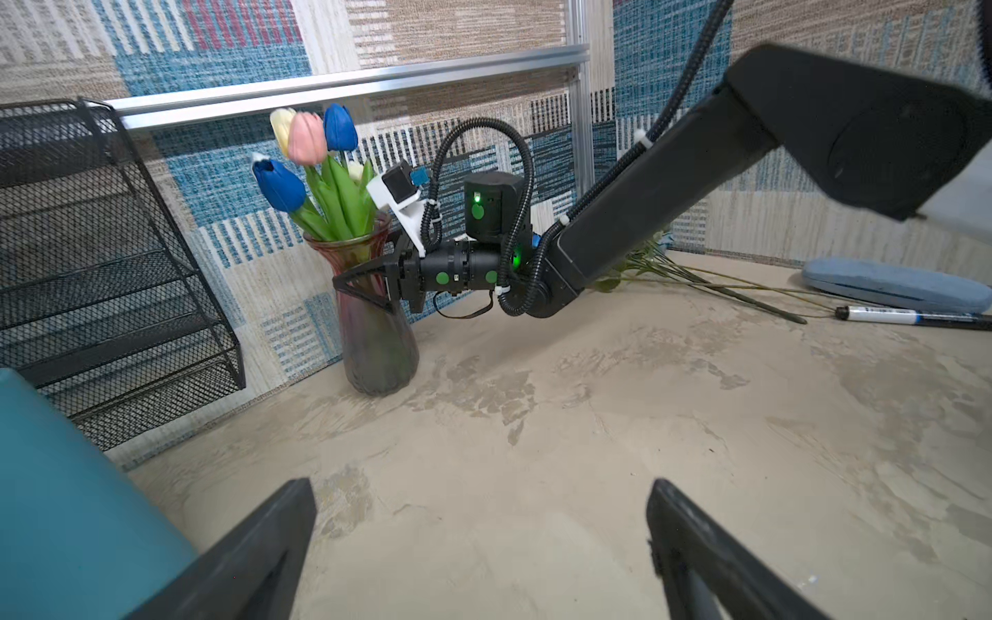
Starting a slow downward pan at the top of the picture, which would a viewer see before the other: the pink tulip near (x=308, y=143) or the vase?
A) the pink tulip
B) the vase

A) the pink tulip

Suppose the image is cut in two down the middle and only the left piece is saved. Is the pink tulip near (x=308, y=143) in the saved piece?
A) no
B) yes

B) yes

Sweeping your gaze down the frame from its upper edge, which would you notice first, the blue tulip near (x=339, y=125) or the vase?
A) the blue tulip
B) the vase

A) the blue tulip

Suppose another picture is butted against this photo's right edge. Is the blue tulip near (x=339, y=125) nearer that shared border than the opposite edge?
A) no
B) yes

A) no

